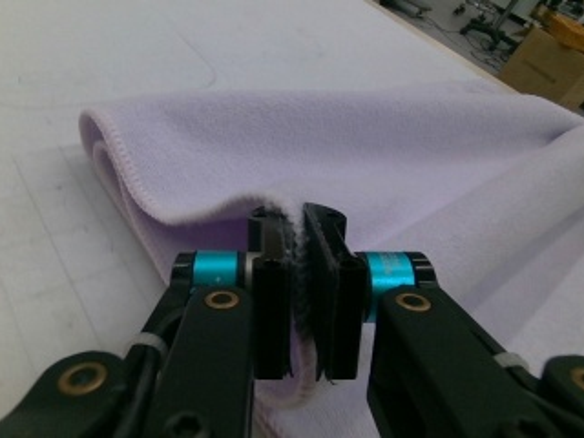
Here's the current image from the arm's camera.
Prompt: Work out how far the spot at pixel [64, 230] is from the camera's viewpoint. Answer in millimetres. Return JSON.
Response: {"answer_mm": 147}

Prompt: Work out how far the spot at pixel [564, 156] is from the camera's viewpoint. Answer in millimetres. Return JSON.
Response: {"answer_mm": 244}

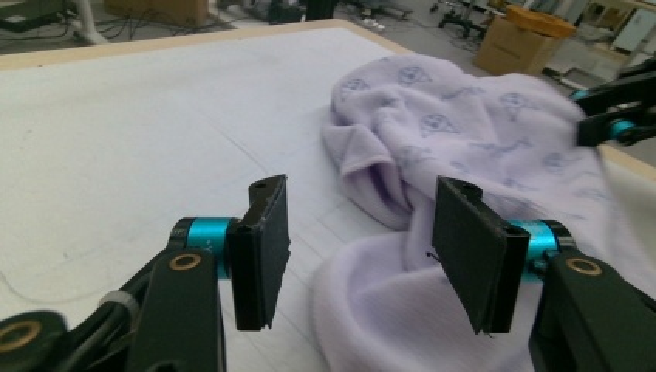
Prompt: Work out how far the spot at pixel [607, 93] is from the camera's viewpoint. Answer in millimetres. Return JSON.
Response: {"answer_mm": 274}

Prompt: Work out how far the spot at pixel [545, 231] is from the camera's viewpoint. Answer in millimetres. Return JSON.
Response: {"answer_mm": 79}

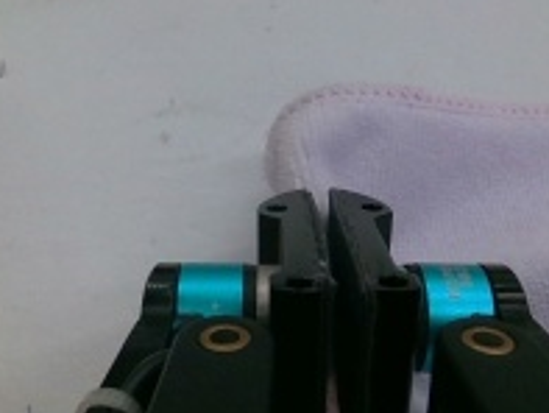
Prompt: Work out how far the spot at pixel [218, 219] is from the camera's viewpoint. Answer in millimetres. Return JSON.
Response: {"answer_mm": 135}

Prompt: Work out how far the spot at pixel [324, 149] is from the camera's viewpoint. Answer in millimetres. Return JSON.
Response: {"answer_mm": 123}

